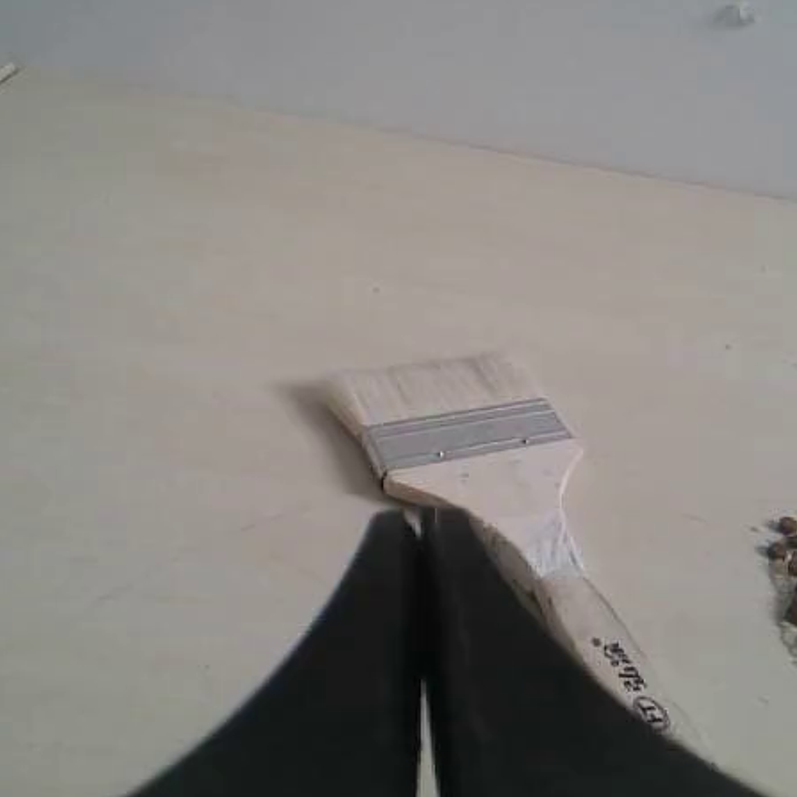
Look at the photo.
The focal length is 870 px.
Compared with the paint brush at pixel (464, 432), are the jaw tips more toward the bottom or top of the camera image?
The jaw tips are nearer the bottom of the camera image than the paint brush at pixel (464, 432).
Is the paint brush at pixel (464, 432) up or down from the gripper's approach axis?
Go down.
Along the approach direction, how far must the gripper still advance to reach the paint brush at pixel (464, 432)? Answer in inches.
I'd say 10.3 in.
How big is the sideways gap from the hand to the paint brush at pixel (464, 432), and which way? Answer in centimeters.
About 2.4 cm right, I think.
